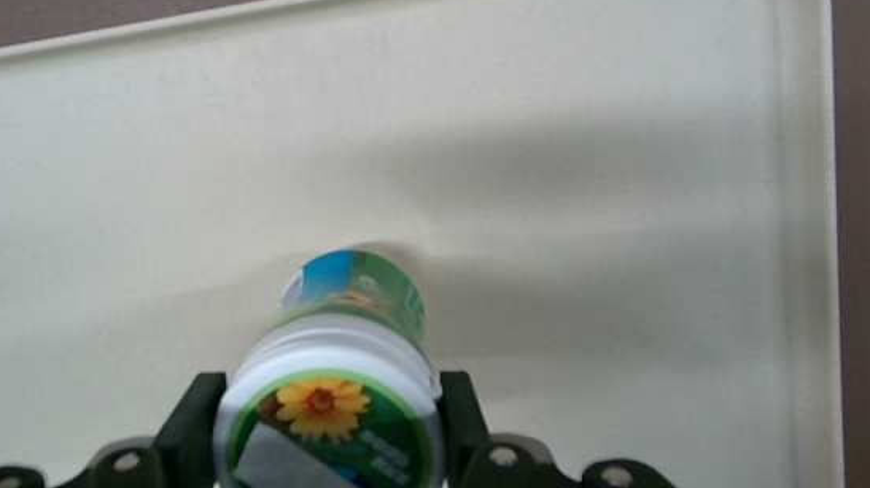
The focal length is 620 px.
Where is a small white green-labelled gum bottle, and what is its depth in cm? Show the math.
Location: (328, 437)
Edges: (218, 413), (437, 398)
Span in the image = √((437 − 218)² + (413 − 398)²) = 220 px
Real span ≈ 4.9 cm
Distance from the camera = focal length × real span / span in the image = 620 × 4.9 / 220 = 13.8 cm
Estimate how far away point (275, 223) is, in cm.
23.9
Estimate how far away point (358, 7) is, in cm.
22.2
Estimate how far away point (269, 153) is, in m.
0.234
